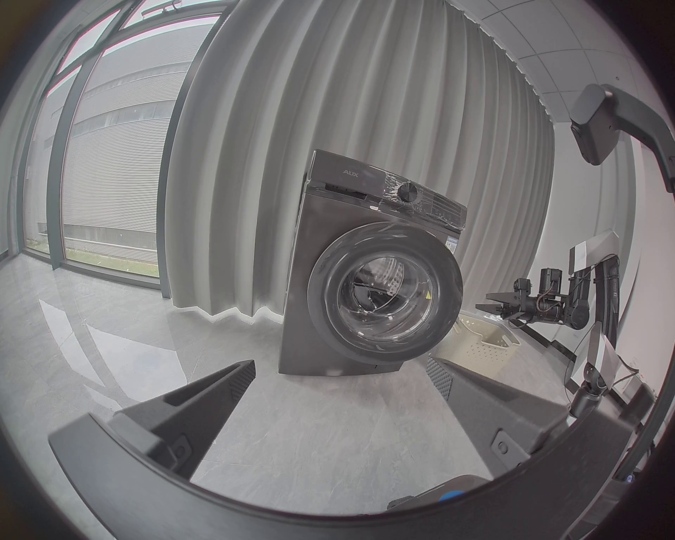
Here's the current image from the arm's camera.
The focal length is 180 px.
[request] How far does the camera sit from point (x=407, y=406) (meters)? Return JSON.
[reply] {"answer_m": 0.656}
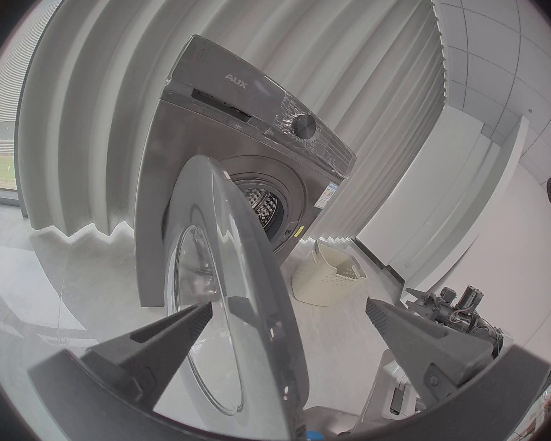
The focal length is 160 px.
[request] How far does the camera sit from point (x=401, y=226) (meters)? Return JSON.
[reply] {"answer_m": 2.163}
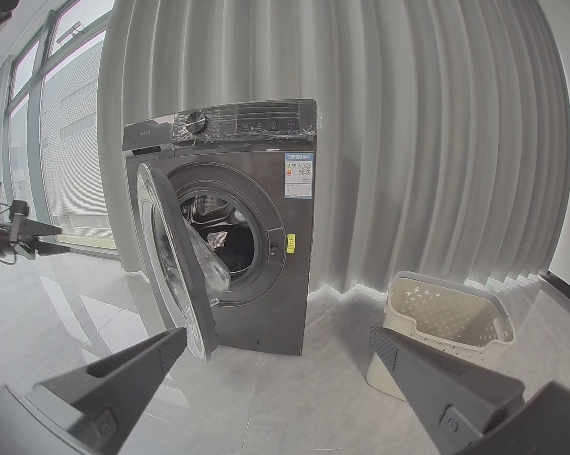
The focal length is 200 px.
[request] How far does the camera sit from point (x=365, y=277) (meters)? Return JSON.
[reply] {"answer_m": 1.053}
